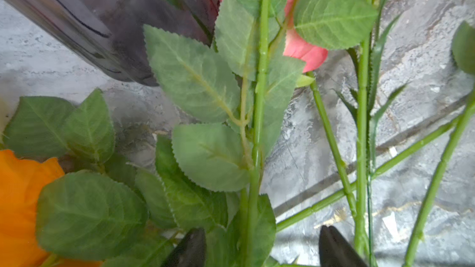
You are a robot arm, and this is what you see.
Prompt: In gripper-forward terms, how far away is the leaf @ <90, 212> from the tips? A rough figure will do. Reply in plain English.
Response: Along the tool axis, the leaf @ <90, 212> sits beyond the tool tip by 13 mm.

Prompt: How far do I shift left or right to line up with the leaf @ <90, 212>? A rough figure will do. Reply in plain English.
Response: Measured sideways from the fingers, the position of the leaf @ <90, 212> is 87 mm left.

